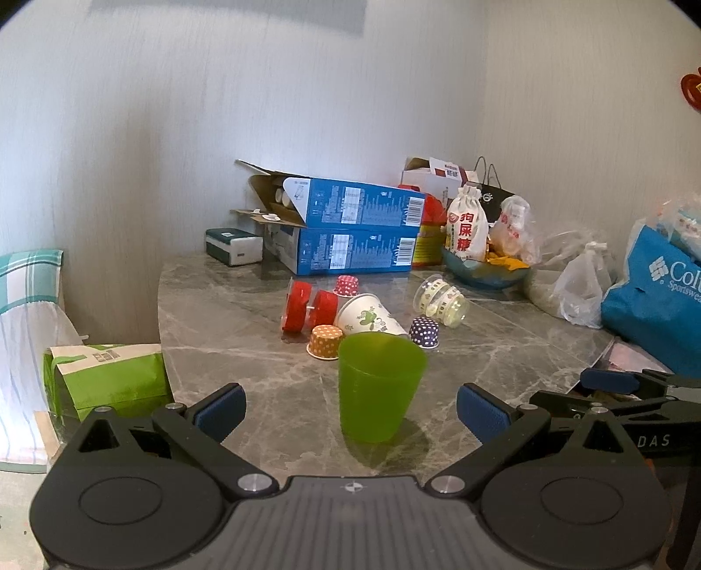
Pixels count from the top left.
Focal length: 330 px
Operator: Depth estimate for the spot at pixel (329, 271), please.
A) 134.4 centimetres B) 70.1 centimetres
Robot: B
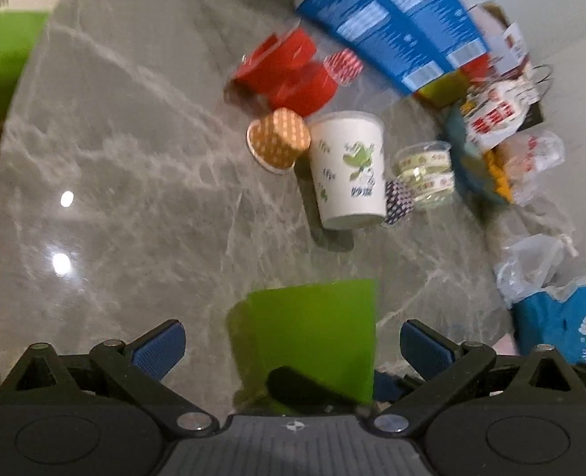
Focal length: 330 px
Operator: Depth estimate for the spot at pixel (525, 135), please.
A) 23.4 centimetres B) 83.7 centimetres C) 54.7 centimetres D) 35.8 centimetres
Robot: C
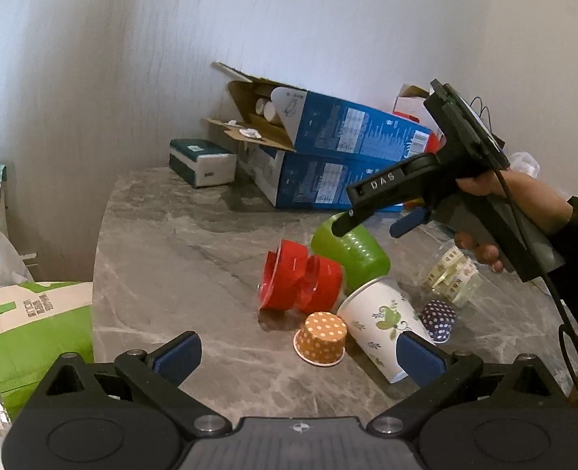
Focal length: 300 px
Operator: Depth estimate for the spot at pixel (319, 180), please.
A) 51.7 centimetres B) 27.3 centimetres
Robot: A
